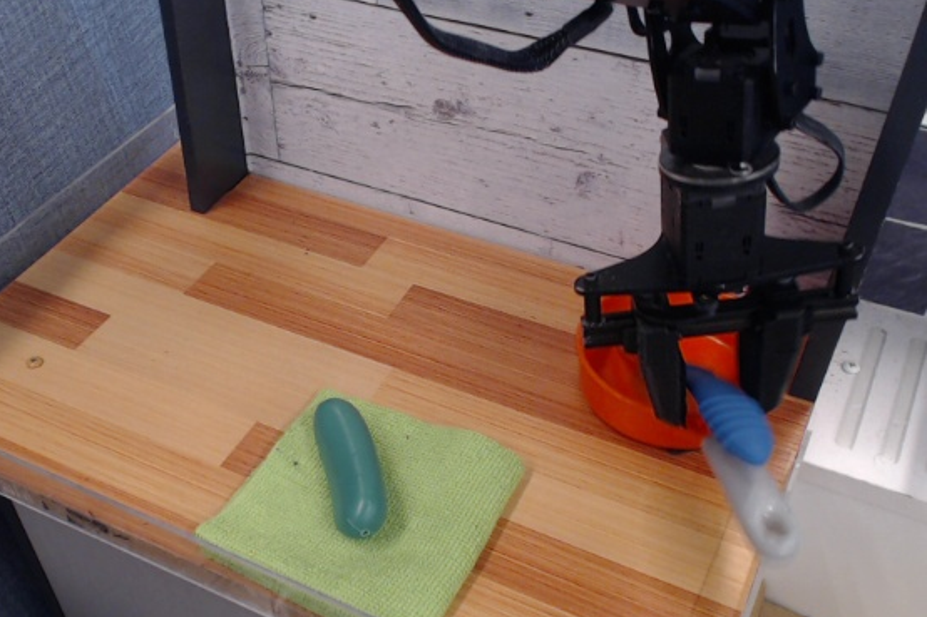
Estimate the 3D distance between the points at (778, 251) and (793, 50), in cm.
8.0
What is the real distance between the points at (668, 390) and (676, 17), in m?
0.14
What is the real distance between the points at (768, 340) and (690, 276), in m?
0.04
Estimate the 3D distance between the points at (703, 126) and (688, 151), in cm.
1.1
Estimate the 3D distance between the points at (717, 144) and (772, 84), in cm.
2.6
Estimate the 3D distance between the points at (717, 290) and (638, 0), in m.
0.11
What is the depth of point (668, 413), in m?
0.41
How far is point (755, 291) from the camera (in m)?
0.40
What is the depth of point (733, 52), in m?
0.34
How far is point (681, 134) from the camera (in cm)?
34.7
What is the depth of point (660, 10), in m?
0.33
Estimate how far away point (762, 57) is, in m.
0.33
